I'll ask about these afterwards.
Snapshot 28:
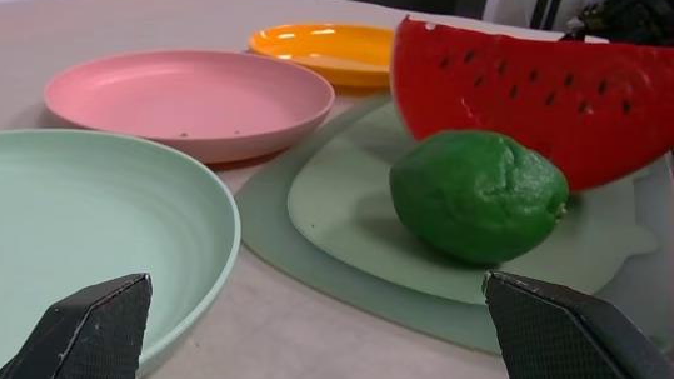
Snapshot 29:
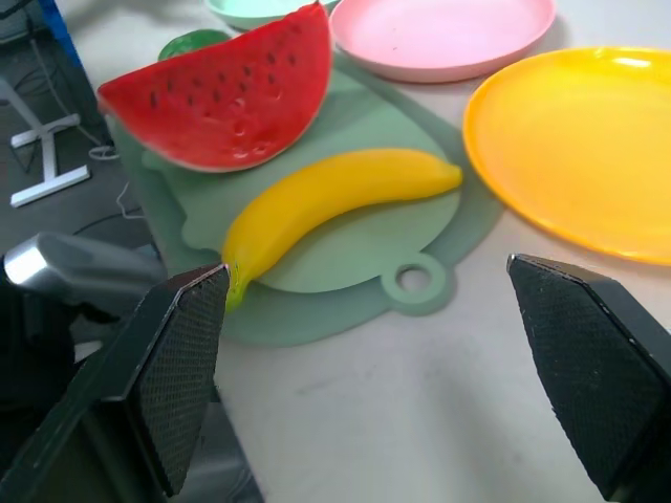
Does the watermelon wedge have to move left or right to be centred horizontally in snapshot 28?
left
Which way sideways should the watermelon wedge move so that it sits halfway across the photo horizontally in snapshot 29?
right
